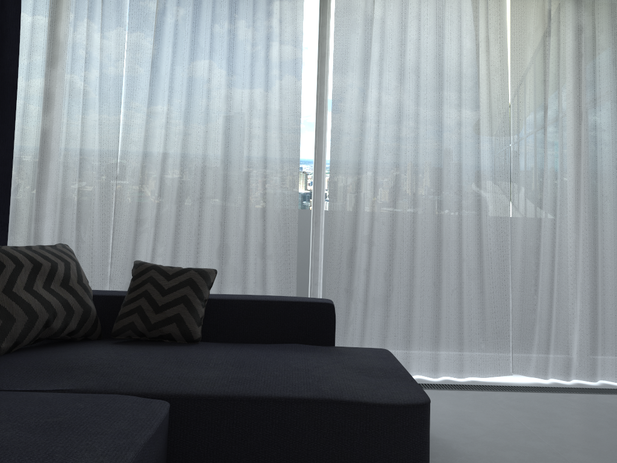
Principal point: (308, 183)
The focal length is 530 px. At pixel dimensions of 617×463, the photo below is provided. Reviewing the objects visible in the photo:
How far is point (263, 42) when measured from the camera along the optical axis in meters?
3.37

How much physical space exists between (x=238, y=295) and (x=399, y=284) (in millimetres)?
1065

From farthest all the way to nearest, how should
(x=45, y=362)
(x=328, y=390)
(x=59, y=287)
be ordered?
1. (x=59, y=287)
2. (x=45, y=362)
3. (x=328, y=390)

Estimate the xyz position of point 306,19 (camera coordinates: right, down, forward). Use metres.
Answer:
(-0.01, -1.08, 3.48)

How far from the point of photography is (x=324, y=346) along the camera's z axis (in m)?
2.50

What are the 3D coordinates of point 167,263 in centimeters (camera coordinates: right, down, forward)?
(-85, 48, 321)

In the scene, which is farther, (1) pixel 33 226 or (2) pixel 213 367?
(1) pixel 33 226

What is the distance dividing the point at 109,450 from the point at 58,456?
0.11 metres

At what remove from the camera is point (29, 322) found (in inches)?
83.1

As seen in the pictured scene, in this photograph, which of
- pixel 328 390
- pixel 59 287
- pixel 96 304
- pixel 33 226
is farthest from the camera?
pixel 33 226

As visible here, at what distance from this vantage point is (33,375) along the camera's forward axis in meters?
1.80

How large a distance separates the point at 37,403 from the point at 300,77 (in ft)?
7.68

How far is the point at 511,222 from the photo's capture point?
3233mm

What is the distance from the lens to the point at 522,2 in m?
3.38

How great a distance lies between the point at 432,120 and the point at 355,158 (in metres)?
0.54

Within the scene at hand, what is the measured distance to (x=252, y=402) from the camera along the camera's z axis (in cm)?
170

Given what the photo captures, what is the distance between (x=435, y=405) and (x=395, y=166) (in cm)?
134

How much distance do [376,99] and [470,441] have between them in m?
1.94

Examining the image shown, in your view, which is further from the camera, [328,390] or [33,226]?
[33,226]

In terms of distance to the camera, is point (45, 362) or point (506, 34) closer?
point (45, 362)

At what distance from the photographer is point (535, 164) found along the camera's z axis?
10.7 feet

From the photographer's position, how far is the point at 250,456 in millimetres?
1681

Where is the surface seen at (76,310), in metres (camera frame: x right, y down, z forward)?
(-1.01, 0.55, 2.31)
